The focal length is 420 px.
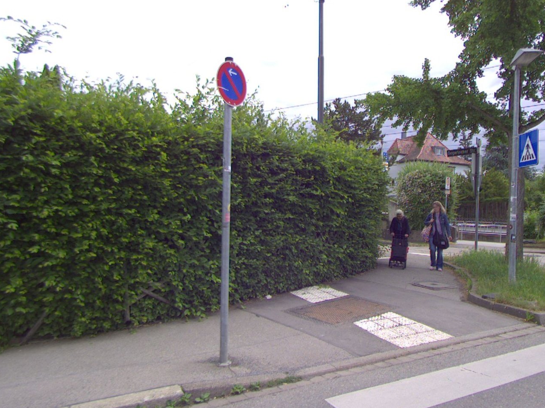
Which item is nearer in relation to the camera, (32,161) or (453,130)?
(32,161)

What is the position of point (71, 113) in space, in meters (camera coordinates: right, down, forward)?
(-2.25, -0.99, 4.91)

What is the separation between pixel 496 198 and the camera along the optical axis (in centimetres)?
4017

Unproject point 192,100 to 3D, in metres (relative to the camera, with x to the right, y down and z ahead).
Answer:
(-1.05, -1.31, 5.63)

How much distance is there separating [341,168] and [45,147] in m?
5.13

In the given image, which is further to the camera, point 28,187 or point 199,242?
point 199,242

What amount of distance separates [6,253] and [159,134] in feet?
6.81

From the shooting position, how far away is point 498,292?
6408 millimetres

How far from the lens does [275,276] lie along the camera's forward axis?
6945 mm

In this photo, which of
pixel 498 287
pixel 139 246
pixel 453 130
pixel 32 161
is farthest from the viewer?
pixel 453 130

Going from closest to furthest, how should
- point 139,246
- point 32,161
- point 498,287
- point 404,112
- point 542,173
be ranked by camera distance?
point 32,161 → point 139,246 → point 498,287 → point 404,112 → point 542,173

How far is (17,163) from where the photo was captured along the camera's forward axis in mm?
4538

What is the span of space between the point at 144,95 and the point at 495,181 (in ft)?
146

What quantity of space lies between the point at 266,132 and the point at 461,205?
41.2 m

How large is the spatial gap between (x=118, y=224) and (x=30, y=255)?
36.0 inches

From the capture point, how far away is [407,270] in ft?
30.9

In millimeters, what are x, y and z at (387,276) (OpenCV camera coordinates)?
(2383, 1449, 8570)

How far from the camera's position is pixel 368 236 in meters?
9.35

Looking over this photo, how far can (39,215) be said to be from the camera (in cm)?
444

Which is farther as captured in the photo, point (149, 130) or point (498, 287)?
point (498, 287)

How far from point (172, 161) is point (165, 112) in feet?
2.17

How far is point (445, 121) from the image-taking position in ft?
33.6

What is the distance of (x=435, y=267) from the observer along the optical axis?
1002 centimetres
